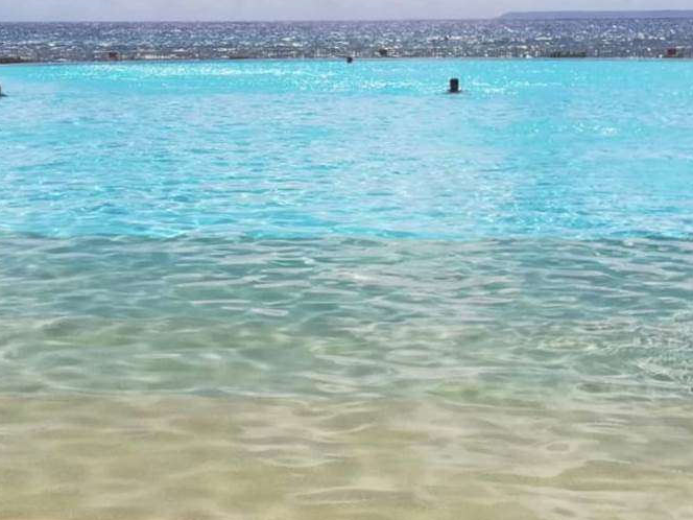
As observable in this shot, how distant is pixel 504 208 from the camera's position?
506 inches

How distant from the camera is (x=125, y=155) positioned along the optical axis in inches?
698

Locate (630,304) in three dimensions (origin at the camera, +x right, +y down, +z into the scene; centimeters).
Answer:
(190, 29, 848)

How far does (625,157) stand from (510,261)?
8.62 meters

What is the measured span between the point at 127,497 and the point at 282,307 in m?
3.42

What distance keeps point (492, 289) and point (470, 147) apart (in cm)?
1062

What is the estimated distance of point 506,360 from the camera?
7.05 metres

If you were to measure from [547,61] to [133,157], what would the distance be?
37.3 meters

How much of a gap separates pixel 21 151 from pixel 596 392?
13.2 m

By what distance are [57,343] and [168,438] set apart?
74.0 inches

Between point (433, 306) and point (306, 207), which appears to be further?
point (306, 207)

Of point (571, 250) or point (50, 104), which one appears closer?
point (571, 250)

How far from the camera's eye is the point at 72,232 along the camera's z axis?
11061mm

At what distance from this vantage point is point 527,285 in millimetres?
9035

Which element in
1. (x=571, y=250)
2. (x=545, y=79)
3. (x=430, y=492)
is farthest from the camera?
(x=545, y=79)

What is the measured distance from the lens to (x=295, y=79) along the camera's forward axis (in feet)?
133

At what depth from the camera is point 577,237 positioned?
11094 millimetres

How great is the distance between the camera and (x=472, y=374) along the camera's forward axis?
6789 millimetres

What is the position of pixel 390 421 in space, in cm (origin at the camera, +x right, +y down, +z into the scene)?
(21, 76, 599)

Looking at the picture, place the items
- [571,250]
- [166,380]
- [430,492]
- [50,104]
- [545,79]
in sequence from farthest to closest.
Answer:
[545,79] → [50,104] → [571,250] → [166,380] → [430,492]

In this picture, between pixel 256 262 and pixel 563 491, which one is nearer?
pixel 563 491

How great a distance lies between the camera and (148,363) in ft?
22.5

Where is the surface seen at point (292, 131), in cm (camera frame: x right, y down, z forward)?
(-95, -227, 2174)
